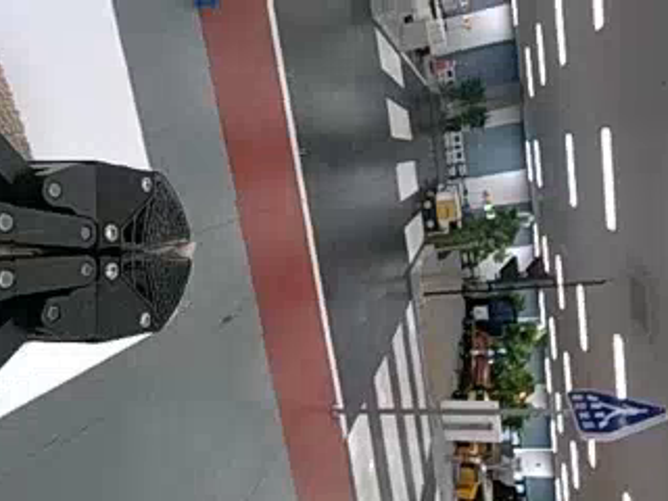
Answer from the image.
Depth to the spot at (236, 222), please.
2.27 meters

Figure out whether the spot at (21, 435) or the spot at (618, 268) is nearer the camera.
the spot at (21, 435)

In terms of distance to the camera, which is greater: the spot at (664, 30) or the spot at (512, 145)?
the spot at (512, 145)

